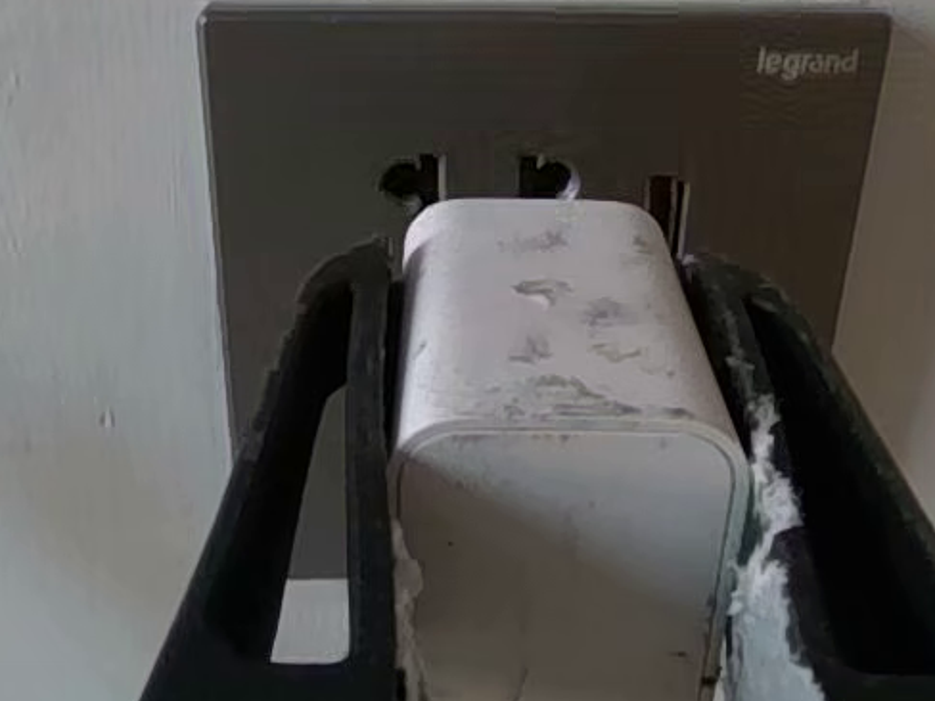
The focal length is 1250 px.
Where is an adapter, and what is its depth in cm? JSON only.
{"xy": [568, 485], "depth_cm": 9.2}
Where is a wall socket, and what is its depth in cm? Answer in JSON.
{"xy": [299, 100], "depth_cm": 15.7}
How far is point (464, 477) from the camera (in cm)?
9.1
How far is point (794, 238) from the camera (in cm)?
16.7
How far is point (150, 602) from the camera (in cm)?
20.1
